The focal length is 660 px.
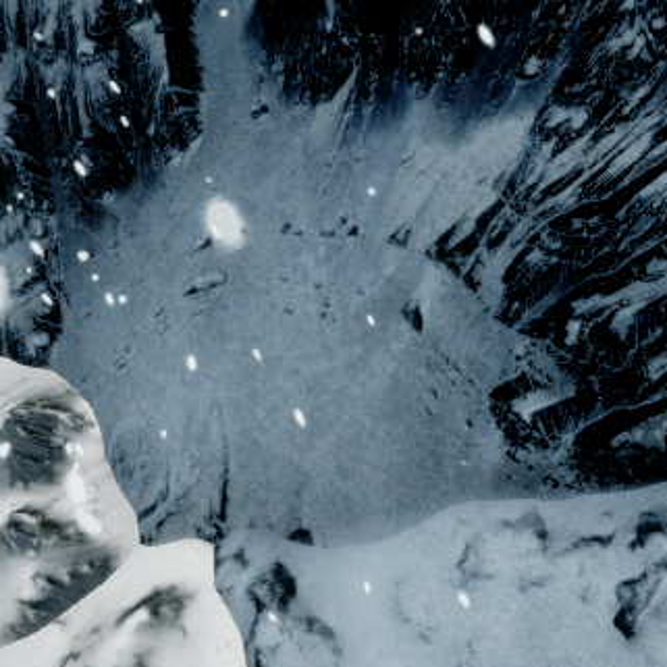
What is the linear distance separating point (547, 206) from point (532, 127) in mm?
577

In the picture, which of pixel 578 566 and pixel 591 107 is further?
pixel 591 107

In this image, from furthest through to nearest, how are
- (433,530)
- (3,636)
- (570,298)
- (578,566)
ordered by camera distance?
(3,636) > (433,530) > (570,298) > (578,566)

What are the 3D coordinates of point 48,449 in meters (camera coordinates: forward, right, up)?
(5.51, -2.19, -0.91)

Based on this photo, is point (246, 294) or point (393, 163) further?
point (246, 294)

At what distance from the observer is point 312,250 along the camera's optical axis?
520 cm

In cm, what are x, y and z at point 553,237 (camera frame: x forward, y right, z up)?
(376, 129, 56)

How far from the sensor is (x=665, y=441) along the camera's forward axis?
3300 millimetres

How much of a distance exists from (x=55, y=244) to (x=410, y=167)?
388cm

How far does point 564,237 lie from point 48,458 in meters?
4.22

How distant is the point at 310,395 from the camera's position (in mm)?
4719

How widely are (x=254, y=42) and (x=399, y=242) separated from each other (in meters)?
2.84

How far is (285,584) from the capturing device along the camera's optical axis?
170 inches

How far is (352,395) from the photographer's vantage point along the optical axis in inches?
178

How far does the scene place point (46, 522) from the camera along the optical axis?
511 cm

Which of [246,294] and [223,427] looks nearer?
[223,427]

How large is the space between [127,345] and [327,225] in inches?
83.5

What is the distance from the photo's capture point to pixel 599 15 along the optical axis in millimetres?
3743

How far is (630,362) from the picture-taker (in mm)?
3380

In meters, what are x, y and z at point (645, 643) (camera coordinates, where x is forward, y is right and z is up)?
(2.97, 1.49, -1.47)

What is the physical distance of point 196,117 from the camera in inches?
249

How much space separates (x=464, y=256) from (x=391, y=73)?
179 centimetres

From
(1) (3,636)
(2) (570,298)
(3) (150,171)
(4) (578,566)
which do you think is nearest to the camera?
(4) (578,566)
